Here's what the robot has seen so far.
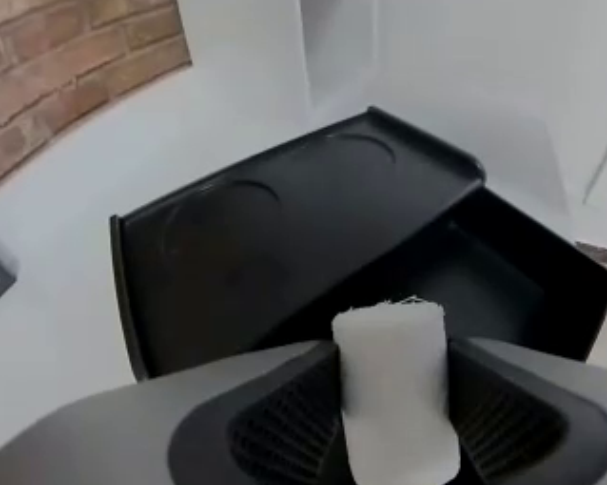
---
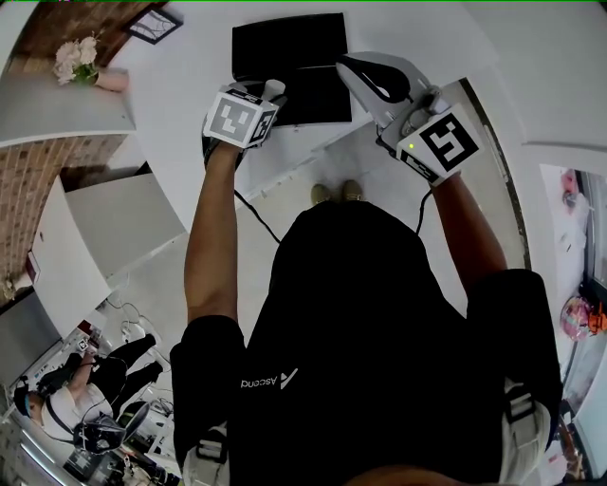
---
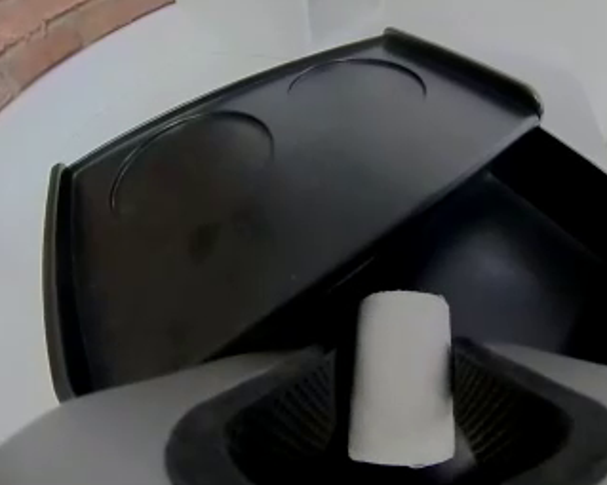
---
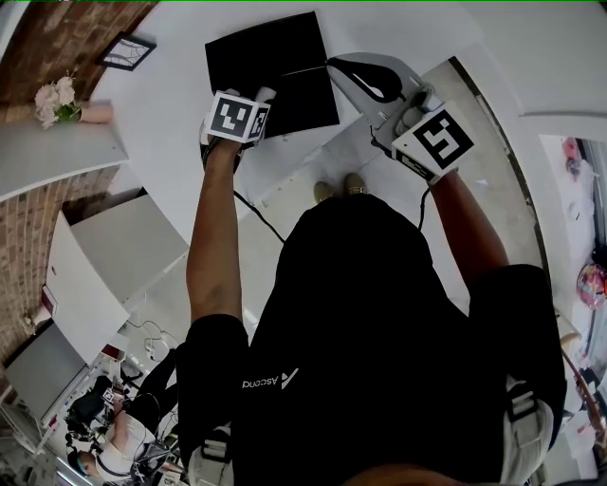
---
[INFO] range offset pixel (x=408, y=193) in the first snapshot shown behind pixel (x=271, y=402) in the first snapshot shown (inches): 4
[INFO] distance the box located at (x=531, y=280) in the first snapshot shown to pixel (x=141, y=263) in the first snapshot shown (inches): 11
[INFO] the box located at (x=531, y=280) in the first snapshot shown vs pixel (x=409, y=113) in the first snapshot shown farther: pixel (x=409, y=113) in the first snapshot shown
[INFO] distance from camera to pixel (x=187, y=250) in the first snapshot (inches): 8
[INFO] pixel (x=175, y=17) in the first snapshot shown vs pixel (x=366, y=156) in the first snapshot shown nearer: pixel (x=366, y=156) in the first snapshot shown
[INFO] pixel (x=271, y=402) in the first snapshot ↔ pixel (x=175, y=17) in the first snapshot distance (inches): 26
